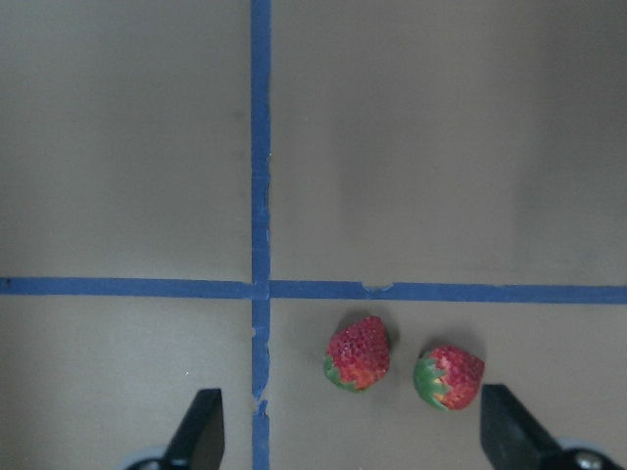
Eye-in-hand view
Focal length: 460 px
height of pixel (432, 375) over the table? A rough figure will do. approximately 2 centimeters
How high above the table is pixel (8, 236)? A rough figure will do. approximately 0 centimeters
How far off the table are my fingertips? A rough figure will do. approximately 8 centimeters
